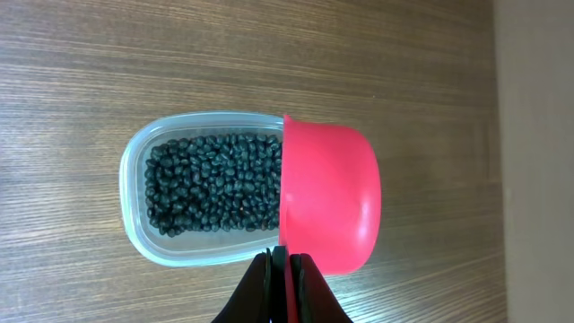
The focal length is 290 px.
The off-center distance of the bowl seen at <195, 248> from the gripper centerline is 7.4 cm to the left.
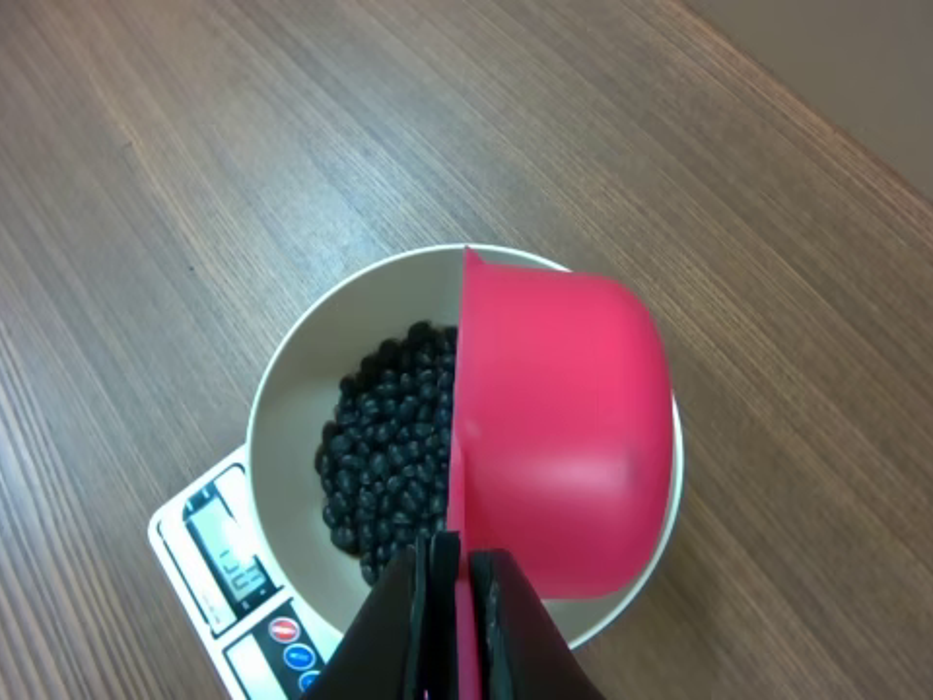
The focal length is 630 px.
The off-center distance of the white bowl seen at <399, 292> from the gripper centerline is 2.7 cm to the left.
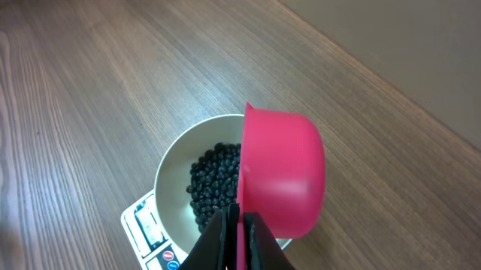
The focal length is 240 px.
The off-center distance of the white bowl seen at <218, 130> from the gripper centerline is 2.7 cm to the left.
